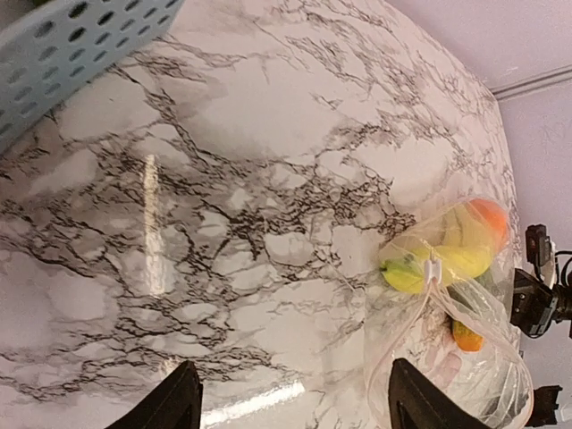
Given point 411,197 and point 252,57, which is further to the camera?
point 411,197

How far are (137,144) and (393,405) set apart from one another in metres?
0.172

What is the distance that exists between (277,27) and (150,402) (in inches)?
10.30

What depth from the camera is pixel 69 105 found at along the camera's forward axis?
4.96 inches

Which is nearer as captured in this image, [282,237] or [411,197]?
[282,237]

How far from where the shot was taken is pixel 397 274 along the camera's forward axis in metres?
0.237

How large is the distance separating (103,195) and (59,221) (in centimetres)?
2.8

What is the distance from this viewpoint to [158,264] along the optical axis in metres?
0.151

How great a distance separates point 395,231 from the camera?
0.900ft

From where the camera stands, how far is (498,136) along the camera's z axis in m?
0.575

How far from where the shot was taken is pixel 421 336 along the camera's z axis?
0.289 meters

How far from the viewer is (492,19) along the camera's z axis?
1.215 ft

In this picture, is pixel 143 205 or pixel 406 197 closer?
pixel 143 205

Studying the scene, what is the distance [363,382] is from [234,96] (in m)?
0.250

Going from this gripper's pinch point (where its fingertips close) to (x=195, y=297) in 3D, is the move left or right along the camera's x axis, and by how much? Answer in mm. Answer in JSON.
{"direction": "left", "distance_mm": 55}

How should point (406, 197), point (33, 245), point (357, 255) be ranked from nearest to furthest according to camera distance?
point (33, 245) < point (357, 255) < point (406, 197)

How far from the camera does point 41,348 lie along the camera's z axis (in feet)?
0.351

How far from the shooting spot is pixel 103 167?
13.7 centimetres

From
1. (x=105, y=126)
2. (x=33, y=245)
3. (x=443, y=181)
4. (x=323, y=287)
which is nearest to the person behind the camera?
(x=33, y=245)

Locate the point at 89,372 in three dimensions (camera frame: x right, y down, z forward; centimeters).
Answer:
(-10.6, 7.9, 12.0)

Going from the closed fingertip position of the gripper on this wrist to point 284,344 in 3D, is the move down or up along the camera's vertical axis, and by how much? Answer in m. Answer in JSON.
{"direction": "down", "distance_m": 0.030}

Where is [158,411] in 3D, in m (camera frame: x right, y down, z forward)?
(-0.034, 0.049, 0.062)

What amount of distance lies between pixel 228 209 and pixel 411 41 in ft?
1.246

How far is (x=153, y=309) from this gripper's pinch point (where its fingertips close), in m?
0.093

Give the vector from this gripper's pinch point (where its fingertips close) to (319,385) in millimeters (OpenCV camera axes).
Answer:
(20, 72, 112)

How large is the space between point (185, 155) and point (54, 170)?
7.6cm

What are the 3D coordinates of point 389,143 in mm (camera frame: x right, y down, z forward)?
(98, -77, 285)
